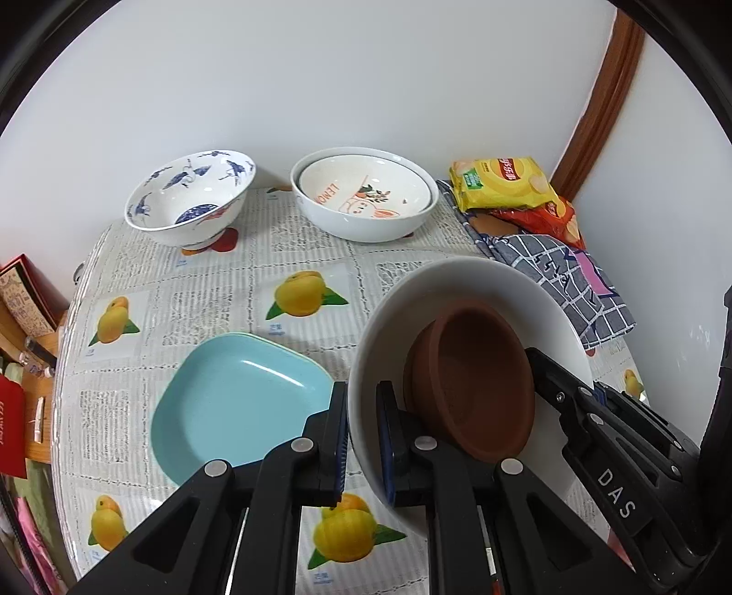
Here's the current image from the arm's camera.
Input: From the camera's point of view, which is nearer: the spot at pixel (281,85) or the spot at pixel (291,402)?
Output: the spot at pixel (291,402)
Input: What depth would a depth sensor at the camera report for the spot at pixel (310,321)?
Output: 0.286 metres
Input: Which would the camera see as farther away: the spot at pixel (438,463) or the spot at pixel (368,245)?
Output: the spot at pixel (368,245)
